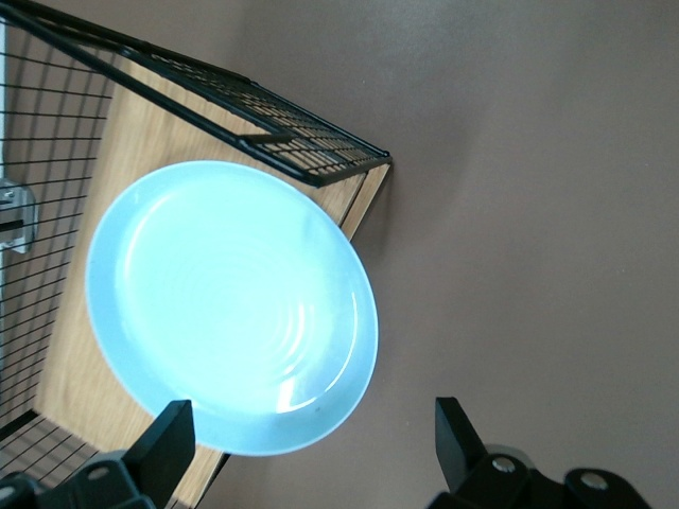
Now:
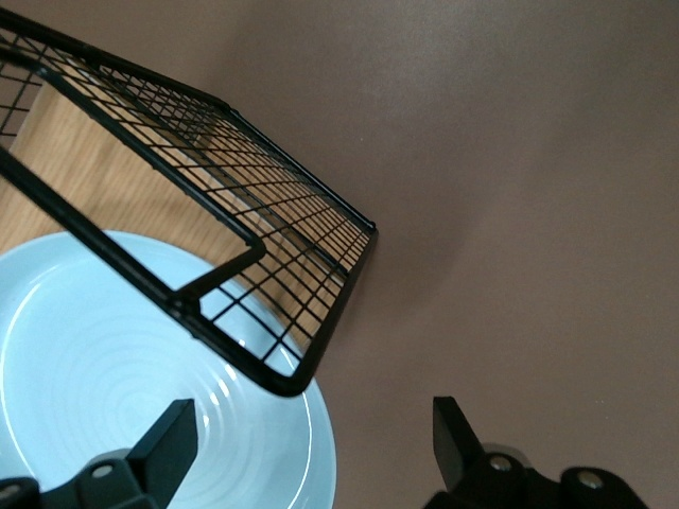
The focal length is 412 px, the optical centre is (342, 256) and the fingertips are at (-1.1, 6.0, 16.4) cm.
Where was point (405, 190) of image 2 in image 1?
[408, 117]
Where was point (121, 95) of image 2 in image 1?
[171, 69]
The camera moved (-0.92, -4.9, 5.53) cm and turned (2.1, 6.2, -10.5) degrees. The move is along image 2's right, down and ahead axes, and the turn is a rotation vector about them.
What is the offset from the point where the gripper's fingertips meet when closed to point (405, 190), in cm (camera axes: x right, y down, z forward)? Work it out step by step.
In image 1: (408, 117)
Lens distortion: small
Without the rotation = (408, 117) rotated by (-2.1, -6.2, 10.5) degrees = (385, 145)
Parallax in y = 145 - 190 = -45 px
Pixels from centre = 145 - 256 = -111 px
Depth = (focal length × move down - pixels from centre × move ahead) / parallax = (412 × (-4.9) - (-111) × 5.53) / (-45) = (-2018.8 - (-613.83)) / (-45) = -1404.97 / (-45) = 31.2 cm
Right of the camera = (x - centre x) × depth / focal length = (405 - 342) × 31.2 / 412 = 4.8 cm
Down from the camera = (y - centre y) × depth / focal length = (190 - 256) × 31.2 / 412 = -5.0 cm
Offset = (right, down, depth) - fingertips = (4.8, -5.0, 31.2) - (-1.1, 6.0, 16.4) = (5.9, -11.0, 14.8) cm
If I closed now, would that point be between the fingertips? no
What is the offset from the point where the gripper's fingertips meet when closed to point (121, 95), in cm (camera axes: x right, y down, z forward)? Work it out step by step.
In image 1: (171, 69)
Lens distortion: small
Without the rotation = (171, 69) rotated by (-2.1, -6.2, 10.5) degrees = (158, 46)
Parallax in y = 46 - 95 = -49 px
Pixels from centre = 46 - 256 = -210 px
Depth = (focal length × move down - pixels from centre × move ahead) / parallax = (412 × (-4.9) - (-210) × 5.53) / (-49) = (-2018.8 - (-1161.3)) / (-49) = -857.5 / (-49) = 17.5 cm
Right of the camera = (x - centre x) × depth / focal length = (121 - 342) × 17.5 / 412 = -9.4 cm
Down from the camera = (y - centre y) × depth / focal length = (95 - 256) × 17.5 / 412 = -6.8 cm
Offset = (right, down, depth) - fingertips = (-9.4, -6.8, 17.5) - (-1.1, 6.0, 16.4) = (-8.3, -12.8, 1.1) cm
If I closed now, would that point be between the fingertips? no
